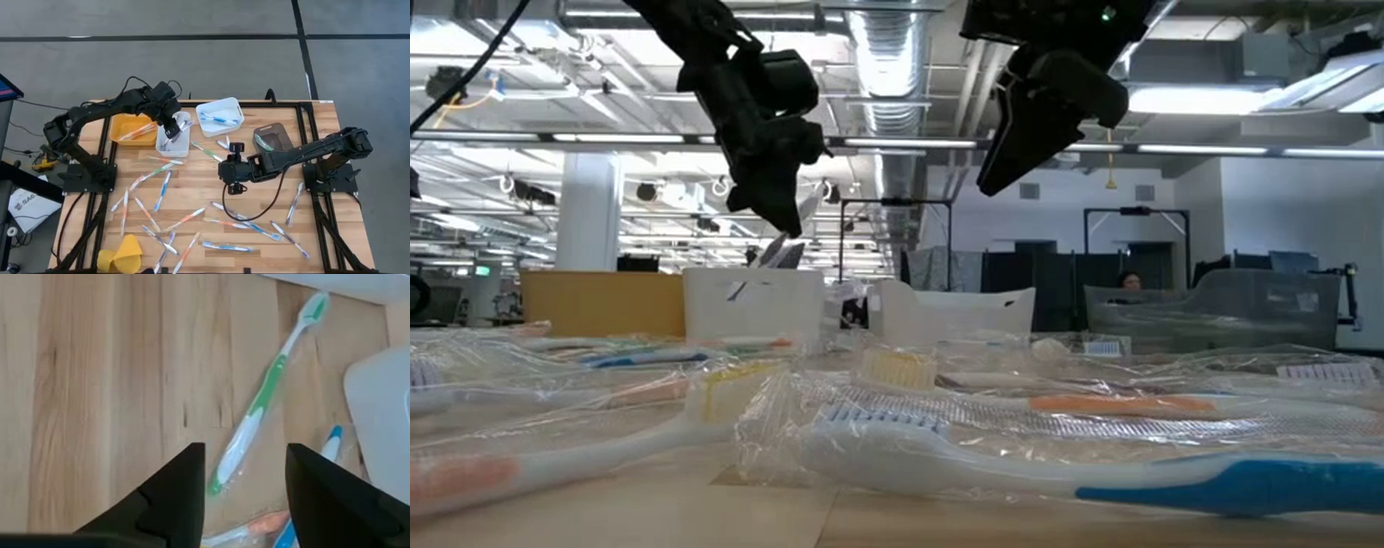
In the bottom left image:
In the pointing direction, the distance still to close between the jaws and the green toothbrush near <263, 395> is 6.6 inches.
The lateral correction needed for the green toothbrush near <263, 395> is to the right.
